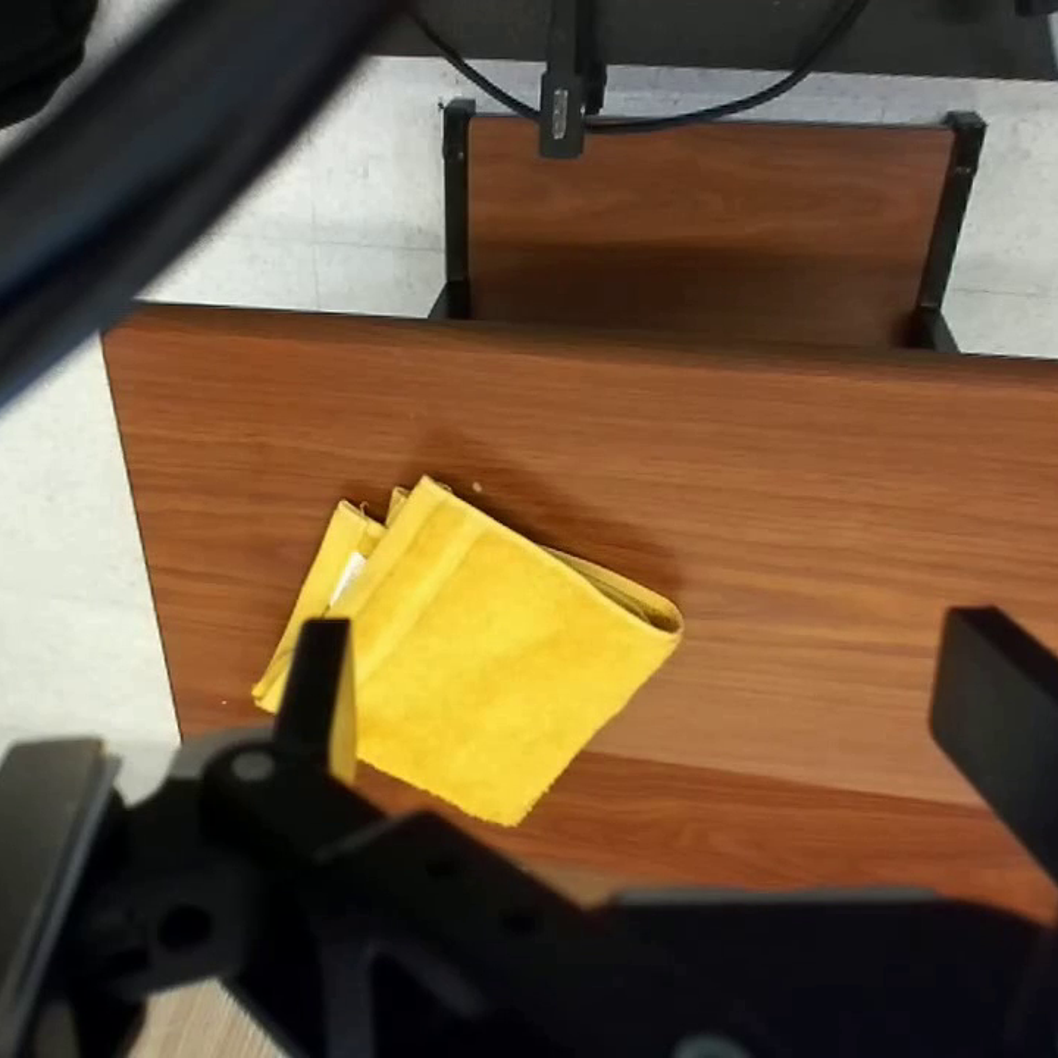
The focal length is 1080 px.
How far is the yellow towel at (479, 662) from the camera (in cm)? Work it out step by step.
Actual size ~ 17.5 cm
Edges: (307, 575), (602, 724)
Size in the image = sqrt((602 - 307)**2 + (724 - 575)**2) = 330 px
Distance = focal length * actual size / size in the image = 1080 * 17.5 / 330 = 57.3 cm
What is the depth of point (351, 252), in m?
1.212
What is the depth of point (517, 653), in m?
0.557
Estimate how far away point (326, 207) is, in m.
1.190
